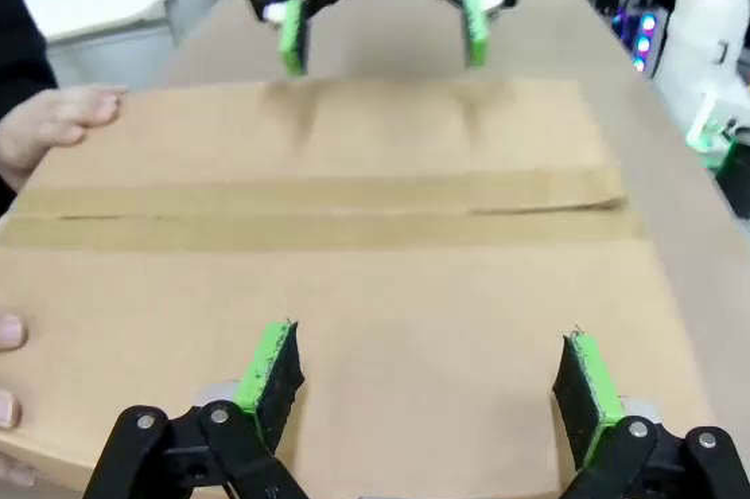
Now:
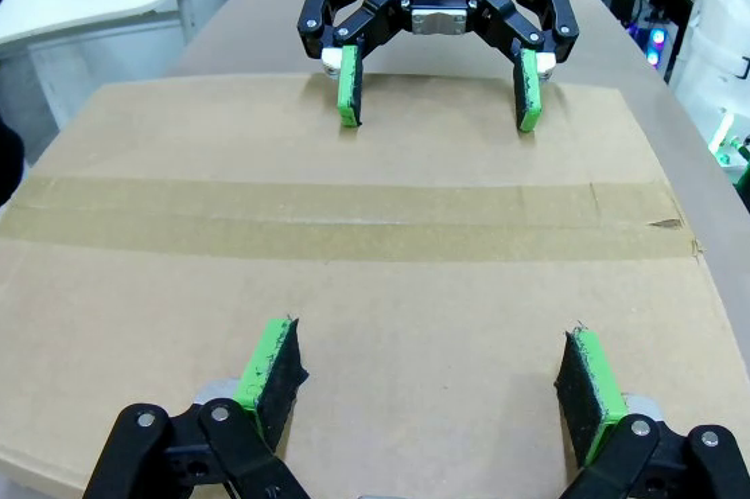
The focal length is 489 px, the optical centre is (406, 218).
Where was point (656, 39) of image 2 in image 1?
[646, 26]
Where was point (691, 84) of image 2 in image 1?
[672, 69]
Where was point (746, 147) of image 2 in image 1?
[727, 131]
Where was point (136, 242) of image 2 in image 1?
[120, 243]
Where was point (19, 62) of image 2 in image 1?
hidden
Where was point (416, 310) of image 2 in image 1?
[363, 294]
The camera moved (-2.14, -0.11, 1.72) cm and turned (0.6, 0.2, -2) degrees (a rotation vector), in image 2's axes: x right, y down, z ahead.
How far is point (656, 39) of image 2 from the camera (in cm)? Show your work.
Match in image 1: (646, 26)
Lens distortion: too large to triangulate
Estimated depth: about 184.6 cm
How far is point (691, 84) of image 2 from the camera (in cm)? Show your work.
Match in image 1: (672, 69)
Lens distortion: too large to triangulate
Estimated depth: about 59.4 cm
